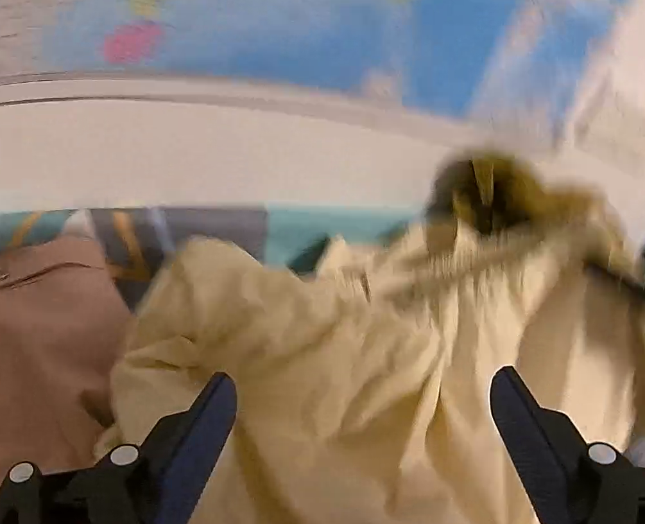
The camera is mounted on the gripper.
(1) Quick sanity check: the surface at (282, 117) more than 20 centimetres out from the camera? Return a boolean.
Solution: true
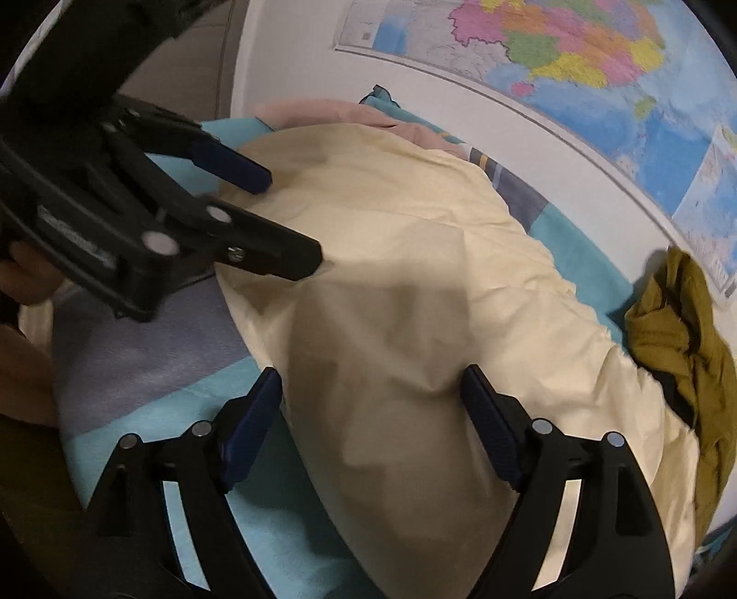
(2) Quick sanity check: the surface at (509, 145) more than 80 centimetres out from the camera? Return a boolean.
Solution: false
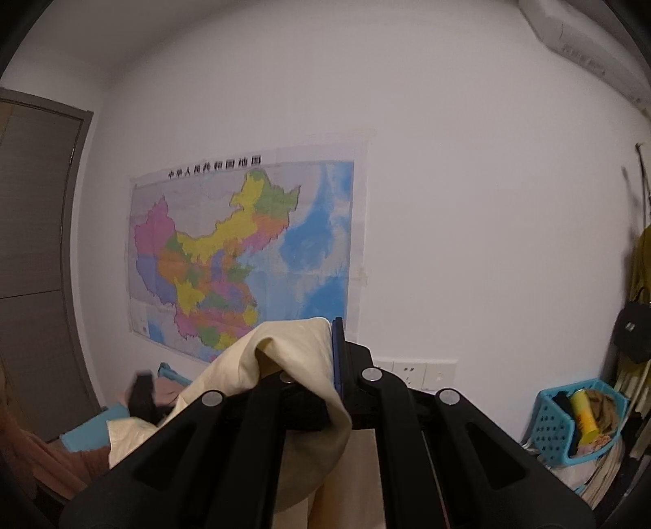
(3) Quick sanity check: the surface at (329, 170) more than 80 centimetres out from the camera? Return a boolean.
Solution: false
